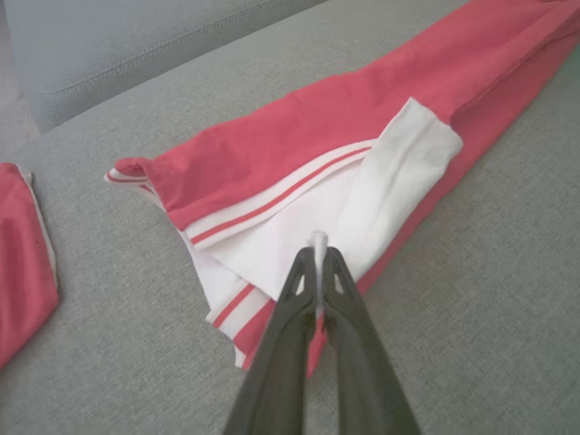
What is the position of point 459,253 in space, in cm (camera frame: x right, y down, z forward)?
(9.6, 2.0, 15.8)

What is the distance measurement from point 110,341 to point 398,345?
151mm

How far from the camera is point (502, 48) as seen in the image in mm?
208

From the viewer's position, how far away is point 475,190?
177mm

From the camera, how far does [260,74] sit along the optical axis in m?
0.281

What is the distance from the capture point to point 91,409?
5.69 inches

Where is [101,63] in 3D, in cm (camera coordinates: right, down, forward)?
(-26.5, -21.7, 43.8)

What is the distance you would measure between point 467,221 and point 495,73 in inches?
4.46

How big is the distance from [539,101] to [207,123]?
0.262m

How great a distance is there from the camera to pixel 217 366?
5.76 inches

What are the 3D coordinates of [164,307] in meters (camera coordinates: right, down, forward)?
(-0.069, 0.050, 0.166)

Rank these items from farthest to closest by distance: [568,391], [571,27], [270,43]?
[270,43], [571,27], [568,391]

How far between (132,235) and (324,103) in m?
0.155

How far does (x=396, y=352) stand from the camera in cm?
13.9

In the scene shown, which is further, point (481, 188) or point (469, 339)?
point (481, 188)

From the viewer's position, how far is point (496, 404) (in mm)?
124

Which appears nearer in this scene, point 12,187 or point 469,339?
point 469,339

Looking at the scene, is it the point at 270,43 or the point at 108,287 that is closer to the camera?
the point at 108,287

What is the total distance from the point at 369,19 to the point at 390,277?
11.61 inches

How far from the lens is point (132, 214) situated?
0.207 meters

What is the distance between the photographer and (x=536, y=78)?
21.4cm

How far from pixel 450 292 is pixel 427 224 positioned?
0.042 m

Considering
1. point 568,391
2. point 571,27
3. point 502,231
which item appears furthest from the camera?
point 571,27
